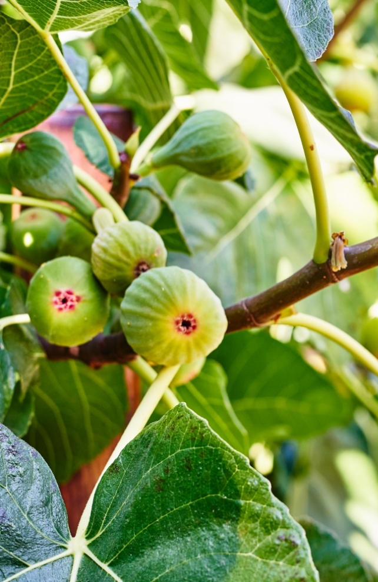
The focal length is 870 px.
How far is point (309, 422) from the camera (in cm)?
56.0
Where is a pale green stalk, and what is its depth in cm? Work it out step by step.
Location: (133, 431)
Edge pixels: (75, 536), (173, 365)
Size in the image = sqrt((173 - 75)**2 + (536 - 365)**2) = 197 px
Actual size ~ 7.6 cm
Depth = focal length * actual size / size in the image = 870 * 7.6 / 197 = 33.6 cm
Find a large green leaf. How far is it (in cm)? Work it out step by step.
Location: (278, 389)
Edge pixels: (217, 348), (336, 425)
Size in the image = sqrt((336 - 217)**2 + (425 - 348)**2) = 142 px
Actual size ~ 9.1 cm
Depth = focal length * actual size / size in the image = 870 * 9.1 / 142 = 55.8 cm
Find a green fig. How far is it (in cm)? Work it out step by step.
Location: (205, 148)
Edge pixels: (138, 170), (247, 142)
Size in the image = sqrt((247 - 138)**2 + (170 - 142)**2) = 113 px
Actual size ~ 5.0 cm
Depth = focal length * actual size / size in the image = 870 * 5.0 / 113 = 38.5 cm
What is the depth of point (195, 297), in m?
0.326
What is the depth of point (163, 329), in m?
0.325
